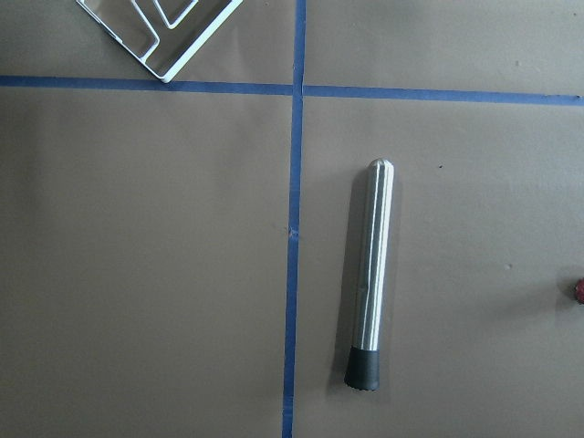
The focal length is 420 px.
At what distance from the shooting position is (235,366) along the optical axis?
0.396m

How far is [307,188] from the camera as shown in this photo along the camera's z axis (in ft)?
1.294

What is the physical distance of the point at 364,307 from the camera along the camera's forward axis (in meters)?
0.384

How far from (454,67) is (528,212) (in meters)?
0.153

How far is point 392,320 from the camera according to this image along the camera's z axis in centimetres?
39.9

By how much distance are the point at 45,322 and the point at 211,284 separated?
0.157 metres

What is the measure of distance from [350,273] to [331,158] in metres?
0.109

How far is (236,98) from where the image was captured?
39.1 centimetres

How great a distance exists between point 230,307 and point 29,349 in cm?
18.9

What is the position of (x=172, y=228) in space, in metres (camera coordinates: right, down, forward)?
(-0.111, 0.007, 0.392)

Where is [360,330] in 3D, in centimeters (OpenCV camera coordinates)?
(6.2, 9.9, 38.3)

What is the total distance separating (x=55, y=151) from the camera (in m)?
0.387

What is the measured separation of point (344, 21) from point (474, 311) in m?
0.297

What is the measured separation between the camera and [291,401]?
0.398m

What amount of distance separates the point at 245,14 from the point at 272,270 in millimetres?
237

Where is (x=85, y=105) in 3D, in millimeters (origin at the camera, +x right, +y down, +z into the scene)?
(-189, -106, 387)

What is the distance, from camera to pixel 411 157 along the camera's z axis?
0.396 m

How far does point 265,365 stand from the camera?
1.303ft
